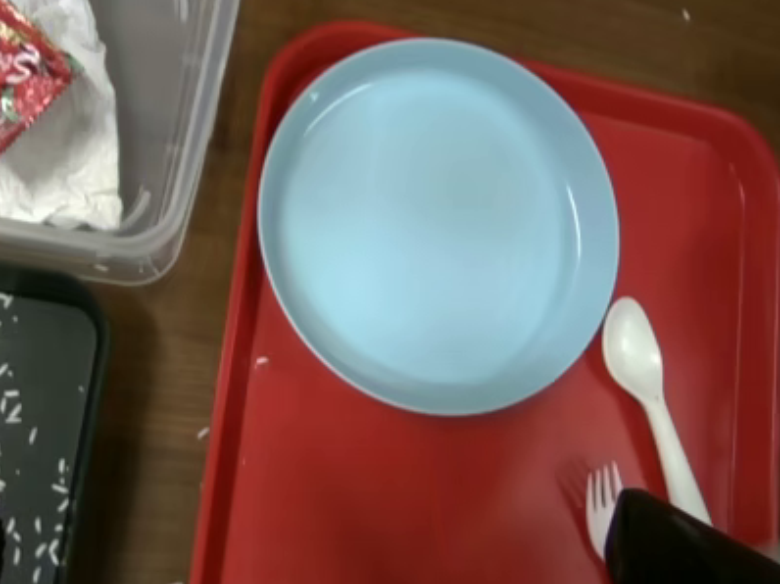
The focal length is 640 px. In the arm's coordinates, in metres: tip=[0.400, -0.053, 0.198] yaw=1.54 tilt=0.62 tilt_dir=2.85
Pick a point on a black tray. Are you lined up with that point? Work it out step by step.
Black tray: at (53, 326)
Where the gripper would land if it went straight down: (223, 433)
Gap right in the picture ≈ -0.077 m
Gap up in the picture ≈ 0.047 m
Picture right, in the arm's axes = (cos(yaw), sin(yaw)) = (cos(1.54), sin(1.54)) = (0.031, 1.000)
Picture up, in the arm's axes = (-sin(yaw), cos(yaw)) = (-1.000, 0.031)
Move = gap right · picture right + gap up · picture up = -0.077 · (0.031, 1.000) + 0.047 · (-1.000, 0.031) = (-0.049, -0.076) m
Target = tip + move = (0.400, -0.053) + (-0.049, -0.076) = (0.351, -0.129) m
Length of the move = √((-0.049)² + (-0.076)²) = 0.090 m
Lined up (within 0.02 m)? 0.090 ≥ 0.02, so no
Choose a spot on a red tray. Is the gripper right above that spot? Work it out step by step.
Red tray: at (392, 537)
Where the gripper would land if it went straight down: (223, 433)
Gap right in the picture ≈ 0.083 m
Gap up in the picture ≈ -0.050 m
Picture right, in the arm's axes = (cos(yaw), sin(yaw)) = (cos(1.54), sin(1.54)) = (0.031, 1.000)
Picture up, in the arm's axes = (-sin(yaw), cos(yaw)) = (-1.000, 0.031)
Move = gap right · picture right + gap up · picture up = 0.083 · (0.031, 1.000) + (-0.050) · (-1.000, 0.031) = (0.053, 0.081) m
Target = tip + move = (0.400, -0.053) + (0.053, 0.081) = (0.453, 0.028) m
Length of the move = √(0.053² + 0.081²) = 0.097 m
Lined up (within 0.02 m)? 0.097 ≥ 0.02, so no
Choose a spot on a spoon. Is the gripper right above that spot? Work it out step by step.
Spoon: at (632, 353)
Where the gripper would land if it went straight down: (223, 433)
Gap right in the picture ≈ 0.209 m
Gap up in the picture ≈ 0.040 m
Picture right, in the arm's axes = (cos(yaw), sin(yaw)) = (cos(1.54), sin(1.54)) = (0.031, 1.000)
Picture up, in the arm's axes = (-sin(yaw), cos(yaw)) = (-1.000, 0.031)
Move = gap right · picture right + gap up · picture up = 0.209 · (0.031, 1.000) + 0.040 · (-1.000, 0.031) = (-0.034, 0.210) m
Target = tip + move = (0.400, -0.053) + (-0.034, 0.210) = (0.366, 0.157) m
Length of the move = √((-0.034)² + 0.210²) = 0.213 m
Lined up (within 0.02 m)? 0.213 ≥ 0.02, so no
